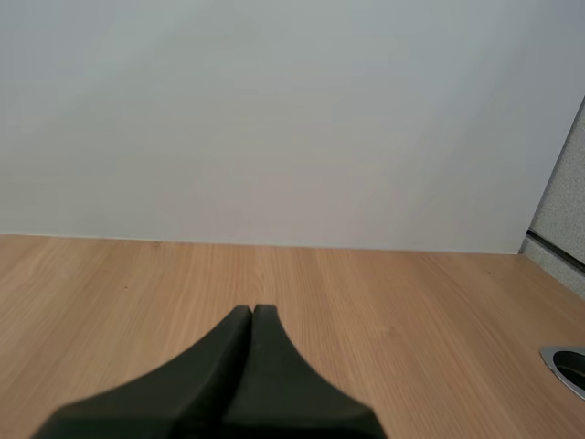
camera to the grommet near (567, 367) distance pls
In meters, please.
Approximately 0.340 m

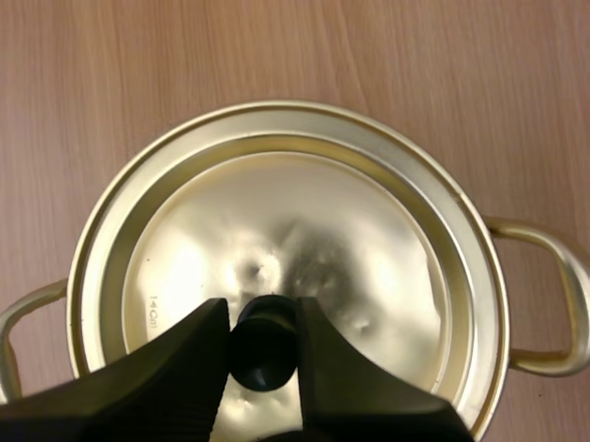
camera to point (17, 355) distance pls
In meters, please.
Approximately 0.235 m

